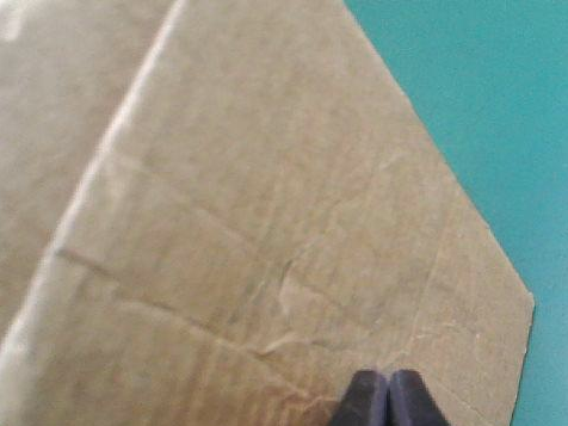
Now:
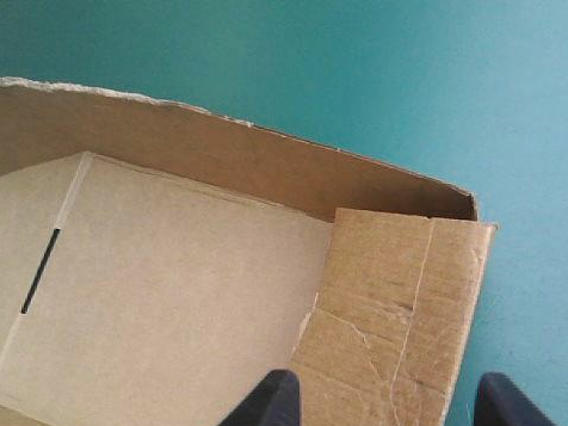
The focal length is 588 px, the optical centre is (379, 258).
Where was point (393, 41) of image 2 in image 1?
out of view
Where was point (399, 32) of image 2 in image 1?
out of view
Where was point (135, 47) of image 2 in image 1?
out of view
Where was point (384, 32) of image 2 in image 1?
out of view
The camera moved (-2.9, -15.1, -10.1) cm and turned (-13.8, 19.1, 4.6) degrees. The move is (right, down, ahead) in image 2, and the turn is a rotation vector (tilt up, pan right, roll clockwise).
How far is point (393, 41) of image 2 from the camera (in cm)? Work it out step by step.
Match in image 1: out of view, so can't triangulate
Depth by eye ≈ 38.9 cm
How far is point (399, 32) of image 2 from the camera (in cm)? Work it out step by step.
Match in image 1: out of view, so can't triangulate
Depth by eye ≈ 39.0 cm
